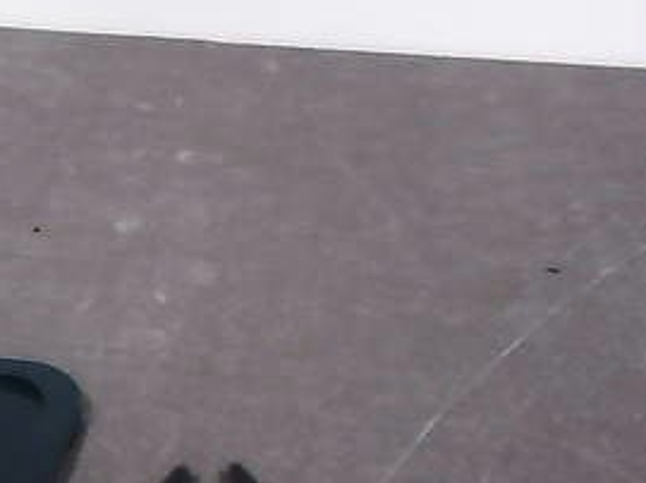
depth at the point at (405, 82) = 685 millimetres
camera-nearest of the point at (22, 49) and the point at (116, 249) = the point at (116, 249)
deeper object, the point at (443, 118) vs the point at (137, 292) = the point at (443, 118)
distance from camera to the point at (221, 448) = 349 millimetres
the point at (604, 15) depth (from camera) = 724 millimetres
